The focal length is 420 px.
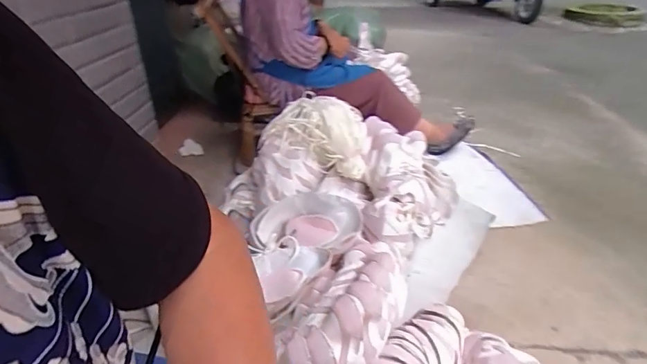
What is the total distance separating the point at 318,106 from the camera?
1.211 meters

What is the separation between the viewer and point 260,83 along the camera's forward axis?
147.6 cm

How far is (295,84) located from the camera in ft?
5.021

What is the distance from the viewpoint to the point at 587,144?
5.929 feet

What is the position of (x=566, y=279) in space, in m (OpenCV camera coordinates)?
(0.665, 0.269, 1.143)

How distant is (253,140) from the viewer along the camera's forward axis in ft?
5.151

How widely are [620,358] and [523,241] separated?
0.415m

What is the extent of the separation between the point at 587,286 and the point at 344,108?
0.832 metres

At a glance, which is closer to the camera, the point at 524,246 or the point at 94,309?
the point at 94,309

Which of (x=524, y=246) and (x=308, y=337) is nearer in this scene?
(x=308, y=337)

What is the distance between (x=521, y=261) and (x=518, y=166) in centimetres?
67.4

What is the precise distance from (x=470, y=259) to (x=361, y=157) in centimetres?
42.8

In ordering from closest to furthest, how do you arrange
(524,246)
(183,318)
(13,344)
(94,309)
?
(13,344), (94,309), (183,318), (524,246)

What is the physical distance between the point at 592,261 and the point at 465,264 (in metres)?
0.406

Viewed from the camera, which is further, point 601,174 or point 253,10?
point 601,174

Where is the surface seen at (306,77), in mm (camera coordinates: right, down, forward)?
(-64, -391, 1563)

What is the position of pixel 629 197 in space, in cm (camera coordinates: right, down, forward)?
(114.3, 5.8, 155.8)

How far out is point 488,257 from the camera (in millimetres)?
1194

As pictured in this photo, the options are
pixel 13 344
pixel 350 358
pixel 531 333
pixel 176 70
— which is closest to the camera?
pixel 13 344

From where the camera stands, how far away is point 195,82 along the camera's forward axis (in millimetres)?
2020

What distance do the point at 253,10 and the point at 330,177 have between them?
1.952 feet

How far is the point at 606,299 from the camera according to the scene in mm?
1087

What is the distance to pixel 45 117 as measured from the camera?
0.656ft
